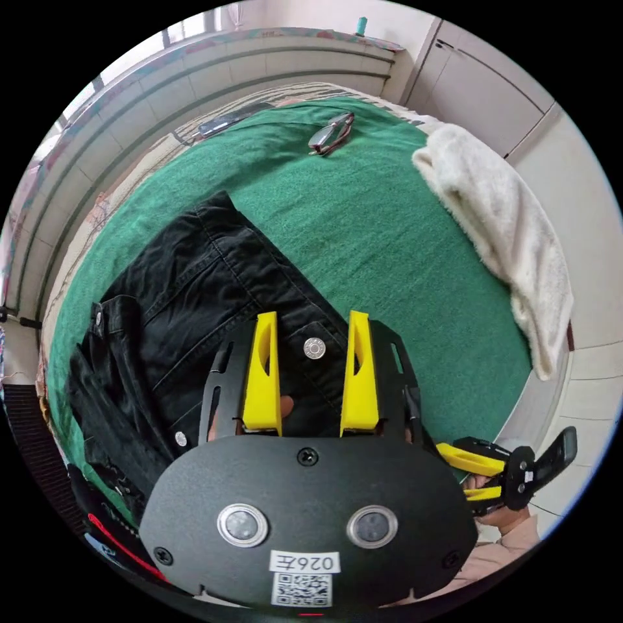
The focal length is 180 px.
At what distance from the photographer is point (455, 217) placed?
17.1 cm

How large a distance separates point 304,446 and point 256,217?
175mm

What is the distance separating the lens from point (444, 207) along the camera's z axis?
178 mm

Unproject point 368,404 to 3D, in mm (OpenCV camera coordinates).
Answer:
(22, 36, 68)

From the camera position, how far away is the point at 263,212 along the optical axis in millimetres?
152

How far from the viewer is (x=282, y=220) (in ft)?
0.495

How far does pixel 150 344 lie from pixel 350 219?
216 millimetres

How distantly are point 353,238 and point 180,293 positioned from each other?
6.27 inches

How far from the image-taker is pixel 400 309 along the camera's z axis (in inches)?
5.59

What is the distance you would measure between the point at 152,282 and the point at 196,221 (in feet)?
0.233

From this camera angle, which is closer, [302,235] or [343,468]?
[343,468]

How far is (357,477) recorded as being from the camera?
4.1 centimetres

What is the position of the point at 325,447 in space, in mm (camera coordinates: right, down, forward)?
(3, 41, 49)

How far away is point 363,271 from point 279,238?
7.8cm

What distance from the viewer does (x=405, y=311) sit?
14.2 cm

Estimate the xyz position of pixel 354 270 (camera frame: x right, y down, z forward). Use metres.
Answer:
(0.033, -0.039, 0.146)

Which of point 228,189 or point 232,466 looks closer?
point 232,466

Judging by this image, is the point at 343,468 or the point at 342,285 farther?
the point at 342,285

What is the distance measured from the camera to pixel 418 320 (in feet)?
0.470

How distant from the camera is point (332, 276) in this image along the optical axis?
0.468ft
